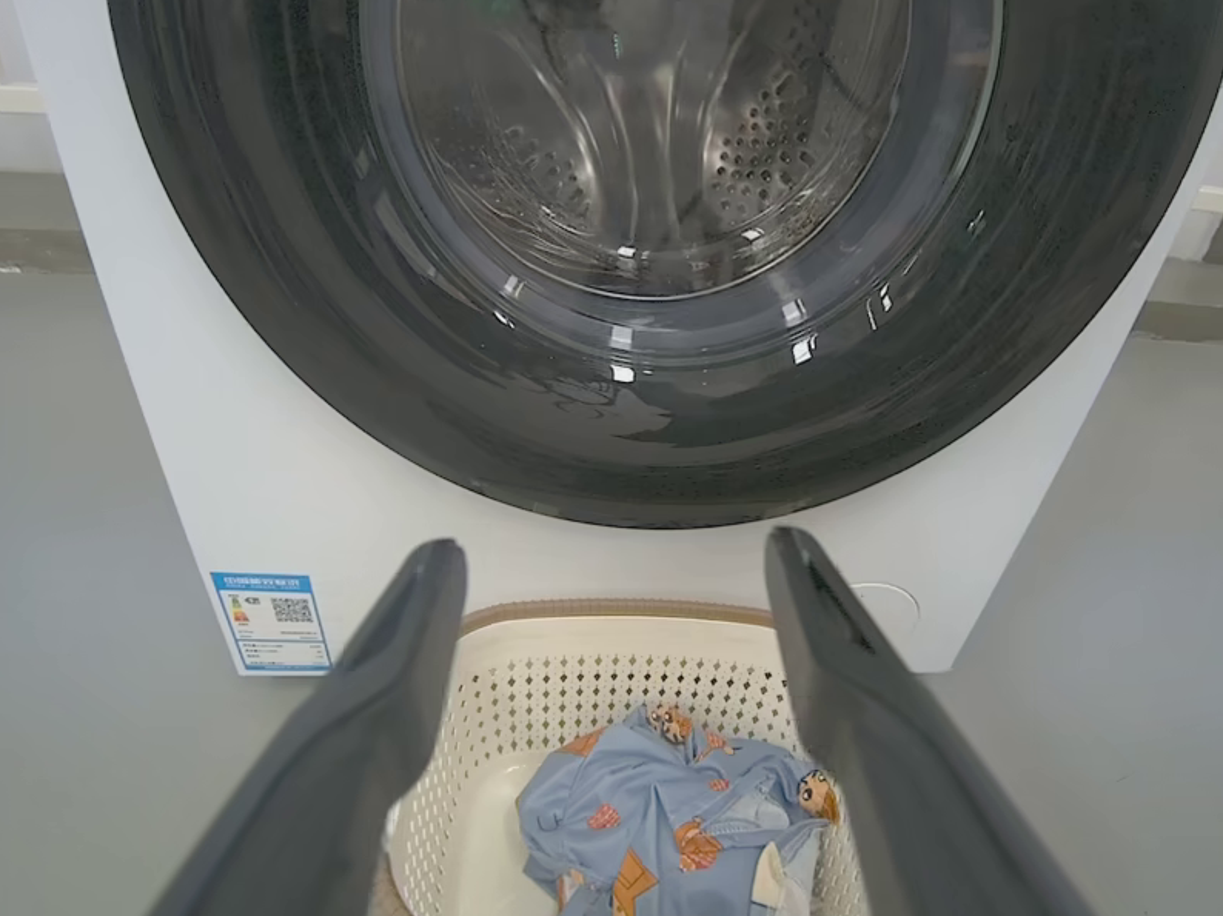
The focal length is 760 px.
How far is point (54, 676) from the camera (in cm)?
56.7
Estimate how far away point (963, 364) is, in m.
0.41
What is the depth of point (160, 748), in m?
0.53
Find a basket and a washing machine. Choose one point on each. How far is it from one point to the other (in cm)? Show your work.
Basket: pixel (573, 658), depth ≈ 52.4 cm
Washing machine: pixel (629, 193), depth ≈ 42.3 cm
Difference across the image ≈ 29.2 cm
Depth difference = 52.4 - 42.3 = 10.1 cm
Total distance = √(difference across the image² + depth difference²) = √(29.2² + 10.1²) = 30.9 cm
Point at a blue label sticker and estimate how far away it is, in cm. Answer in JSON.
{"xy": [265, 601], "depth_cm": 51.5}
